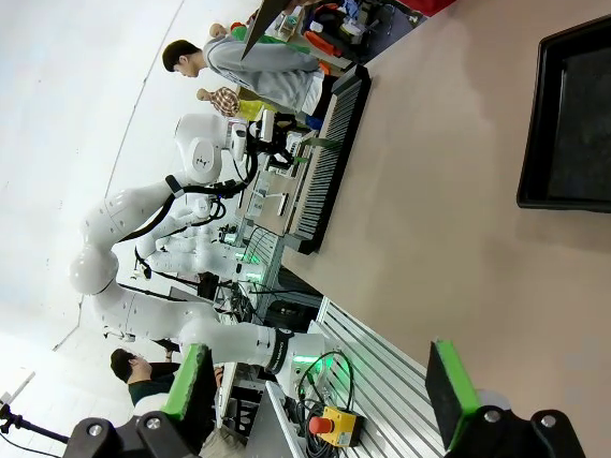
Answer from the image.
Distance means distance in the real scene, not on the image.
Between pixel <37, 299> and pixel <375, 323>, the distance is 18 feet.
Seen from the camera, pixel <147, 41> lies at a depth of 14 feet.
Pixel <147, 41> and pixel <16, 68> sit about 6 feet from each other.
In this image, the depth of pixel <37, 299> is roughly 15 feet.
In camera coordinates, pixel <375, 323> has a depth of 2 feet.
